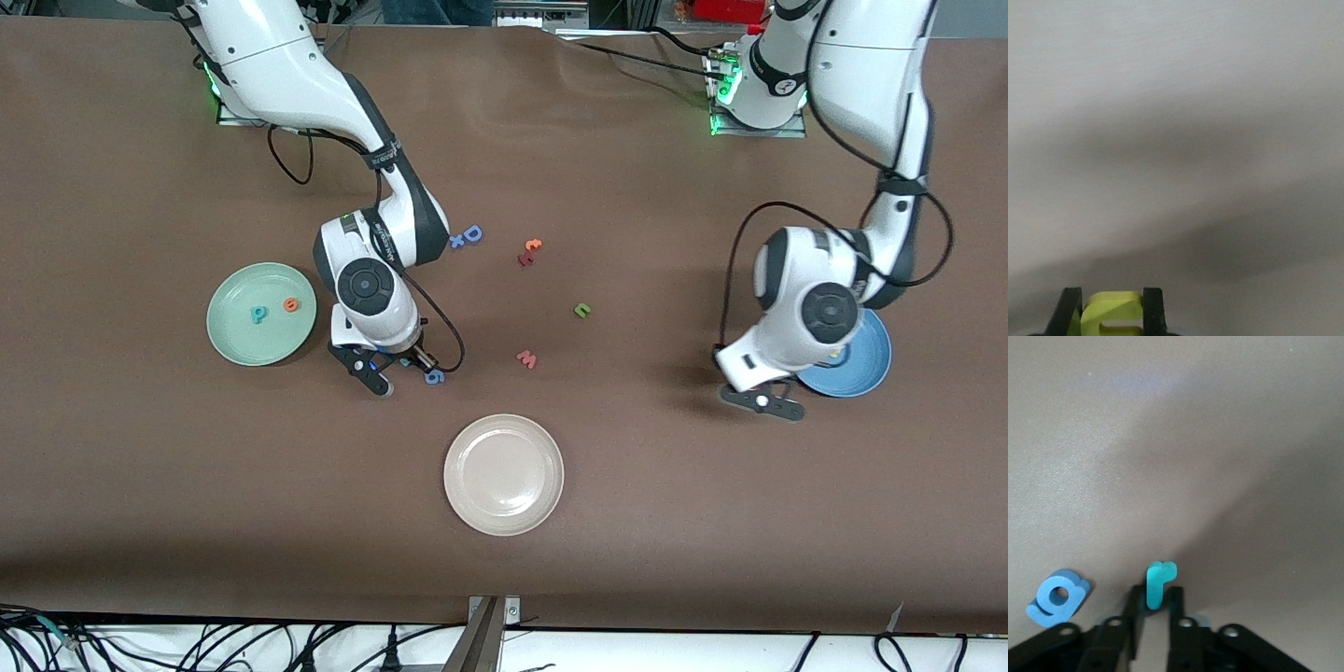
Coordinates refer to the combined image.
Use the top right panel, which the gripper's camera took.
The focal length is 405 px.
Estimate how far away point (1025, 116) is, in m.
0.183
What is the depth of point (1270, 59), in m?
0.175
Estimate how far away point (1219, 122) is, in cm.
18.1
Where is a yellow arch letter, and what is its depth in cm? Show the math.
Position in the image: (1113, 331)
Opposite edges: (1081, 324), (1136, 324)
Apparent size = 1136 - 1081 = 55 px
Real size ~ 2.1 cm
Distance = focal length * real size / apparent size = 405 * 2.1 / 55 = 15.5 cm
